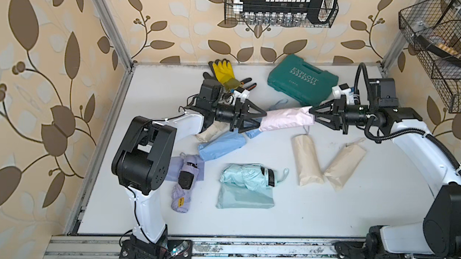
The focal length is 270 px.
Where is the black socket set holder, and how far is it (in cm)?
(317, 5), 85.3 cm
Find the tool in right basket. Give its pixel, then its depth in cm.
(441, 50), 75.4 cm
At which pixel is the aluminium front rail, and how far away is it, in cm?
(57, 254), 76.8 cm
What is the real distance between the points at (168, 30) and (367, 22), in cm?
81.7
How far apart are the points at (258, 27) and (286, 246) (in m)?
0.789
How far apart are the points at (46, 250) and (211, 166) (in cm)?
51.8
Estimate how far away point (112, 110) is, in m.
1.134
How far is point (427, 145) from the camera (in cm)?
51.9
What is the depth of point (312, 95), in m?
1.064
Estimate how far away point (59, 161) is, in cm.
81.3
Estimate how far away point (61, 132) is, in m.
0.827
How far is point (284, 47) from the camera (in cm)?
119.7
